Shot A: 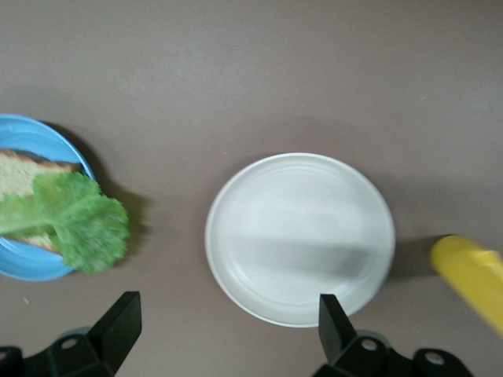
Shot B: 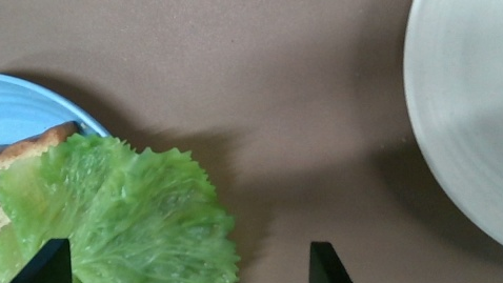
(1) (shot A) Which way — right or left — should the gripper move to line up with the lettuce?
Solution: left
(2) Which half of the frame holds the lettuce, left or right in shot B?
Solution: left
